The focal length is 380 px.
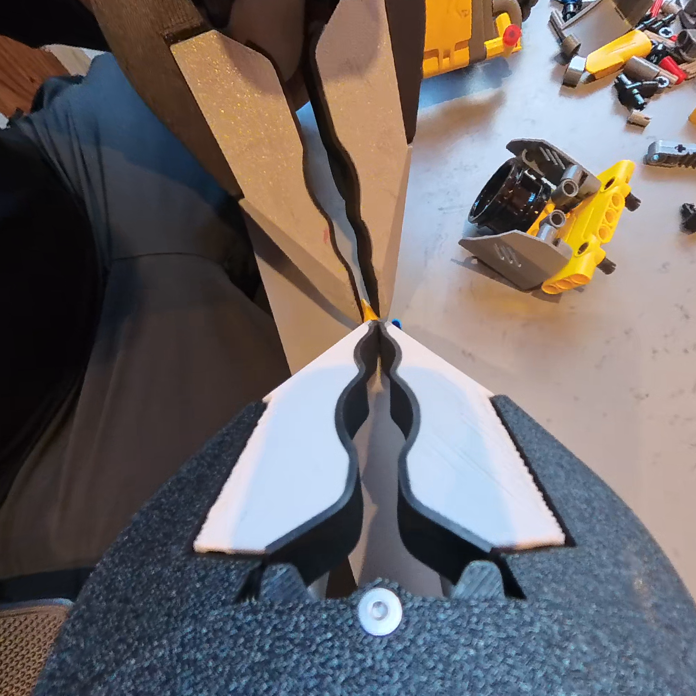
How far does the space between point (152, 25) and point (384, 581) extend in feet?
0.60

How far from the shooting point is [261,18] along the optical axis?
5.08 inches

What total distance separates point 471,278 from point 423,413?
0.359 ft

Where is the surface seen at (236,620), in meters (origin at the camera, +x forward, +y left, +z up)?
(0.050, 0.014, -0.036)

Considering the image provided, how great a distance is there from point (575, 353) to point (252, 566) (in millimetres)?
156

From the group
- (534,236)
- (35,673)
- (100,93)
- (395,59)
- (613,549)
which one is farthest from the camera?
(100,93)

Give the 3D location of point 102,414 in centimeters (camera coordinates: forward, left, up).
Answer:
(28.8, 17.0, -4.8)

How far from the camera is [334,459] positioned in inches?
3.11

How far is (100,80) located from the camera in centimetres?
40.3

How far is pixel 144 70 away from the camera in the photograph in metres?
0.11

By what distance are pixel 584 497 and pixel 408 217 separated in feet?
0.52

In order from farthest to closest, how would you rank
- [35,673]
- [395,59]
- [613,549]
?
[35,673], [395,59], [613,549]

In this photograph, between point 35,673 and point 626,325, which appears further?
point 35,673

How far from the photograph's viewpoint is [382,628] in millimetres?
50

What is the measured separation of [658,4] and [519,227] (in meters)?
0.17

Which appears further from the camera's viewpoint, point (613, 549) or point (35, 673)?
point (35, 673)

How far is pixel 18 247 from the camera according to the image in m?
0.29

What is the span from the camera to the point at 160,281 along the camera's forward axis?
0.33 metres

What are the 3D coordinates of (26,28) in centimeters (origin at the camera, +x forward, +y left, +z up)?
(25.7, 18.7, 18.8)

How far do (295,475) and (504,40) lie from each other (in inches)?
8.71

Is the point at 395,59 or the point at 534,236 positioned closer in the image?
the point at 395,59

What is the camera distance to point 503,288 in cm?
17.5

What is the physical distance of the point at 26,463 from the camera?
282 mm
